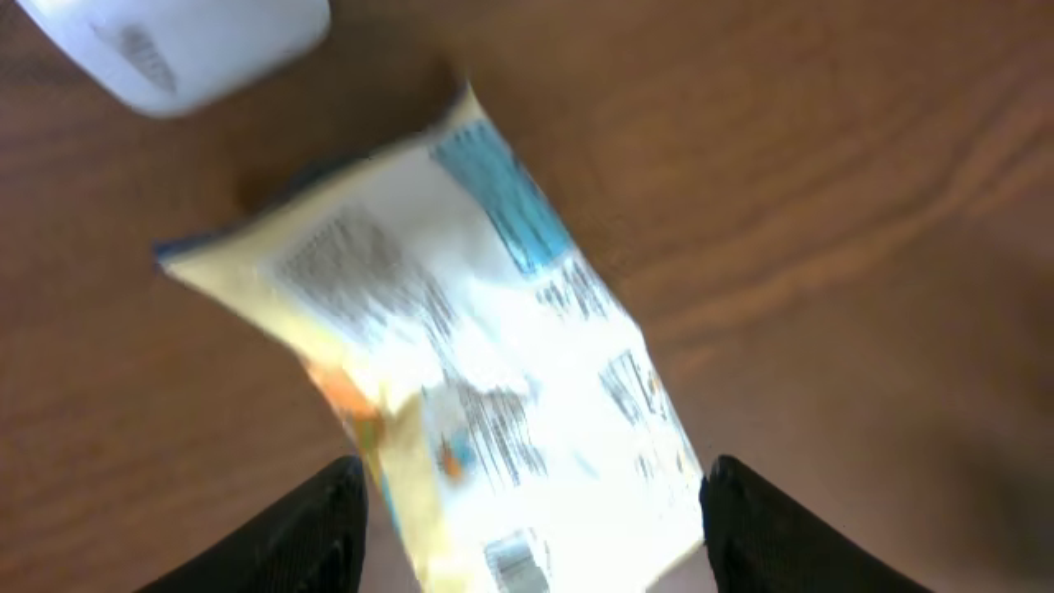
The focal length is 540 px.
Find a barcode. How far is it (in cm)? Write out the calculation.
Pixel: (346, 270)
Edge pixels: (346, 330), (414, 262)
Span in the image = sqrt((414 - 346)**2 + (330 - 262)**2) = 96 px
True span ~ 3.3 cm
Depth = focal length * true span / span in the image = 540 * 3.3 / 96 = 18.6 cm
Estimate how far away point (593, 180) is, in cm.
24.6
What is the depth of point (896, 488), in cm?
25.2
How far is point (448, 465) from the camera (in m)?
0.188
